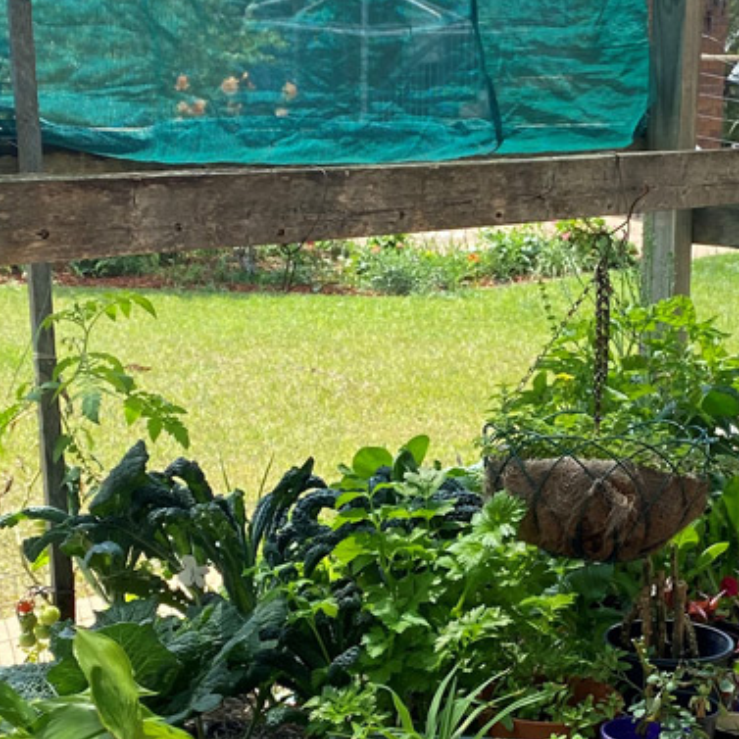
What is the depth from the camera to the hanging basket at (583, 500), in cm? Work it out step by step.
Edges: (484, 486), (704, 510)
True size parallel to the image plane ≈ 38.7 cm
Size in pixels = √((704 − 484)² + (510 − 486)²) = 221 px
Focal length ≈ 1690 px
Depth = focal length × true size / size in pixels = 1690 × 38.7 / 221 = 295.9 cm
